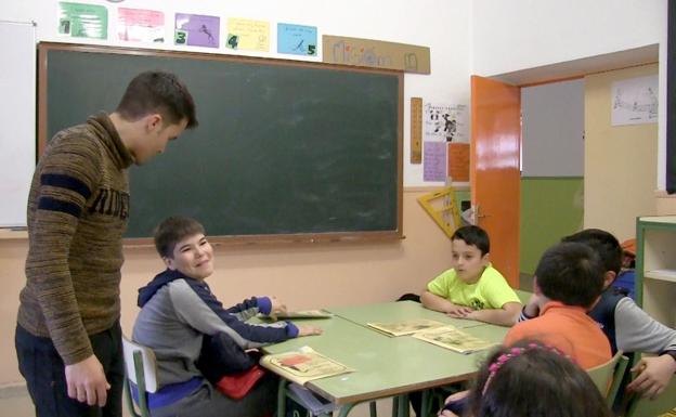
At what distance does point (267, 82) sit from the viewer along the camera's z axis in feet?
13.8

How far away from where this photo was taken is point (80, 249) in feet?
5.17

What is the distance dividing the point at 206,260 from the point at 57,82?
1.97 metres

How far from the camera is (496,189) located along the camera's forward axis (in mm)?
4941

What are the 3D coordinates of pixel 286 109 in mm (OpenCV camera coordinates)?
(-356, -683, 4285)

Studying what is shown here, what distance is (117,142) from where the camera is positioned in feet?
5.40

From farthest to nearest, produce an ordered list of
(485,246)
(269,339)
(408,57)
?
(408,57) > (485,246) > (269,339)

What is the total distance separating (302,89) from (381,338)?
240 centimetres

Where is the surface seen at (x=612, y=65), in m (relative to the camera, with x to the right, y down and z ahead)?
(1.89, -0.99, 4.27)

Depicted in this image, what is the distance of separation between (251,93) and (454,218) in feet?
6.44

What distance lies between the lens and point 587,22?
411 centimetres

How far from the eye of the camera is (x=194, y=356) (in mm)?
2158

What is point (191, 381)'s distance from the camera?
2156mm

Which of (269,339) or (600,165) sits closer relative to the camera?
(269,339)

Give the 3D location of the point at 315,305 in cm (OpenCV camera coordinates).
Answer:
(-16, 70, 446)

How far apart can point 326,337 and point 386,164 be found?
2.46 m

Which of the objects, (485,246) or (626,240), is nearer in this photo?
(485,246)

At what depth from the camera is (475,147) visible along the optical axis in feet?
15.5

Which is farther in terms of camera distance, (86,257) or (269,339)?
(269,339)

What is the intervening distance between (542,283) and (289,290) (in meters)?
2.79

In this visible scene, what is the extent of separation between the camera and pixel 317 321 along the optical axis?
2721 mm

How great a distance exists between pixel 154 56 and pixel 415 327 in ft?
8.01

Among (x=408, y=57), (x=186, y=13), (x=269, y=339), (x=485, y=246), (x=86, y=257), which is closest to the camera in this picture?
(x=86, y=257)
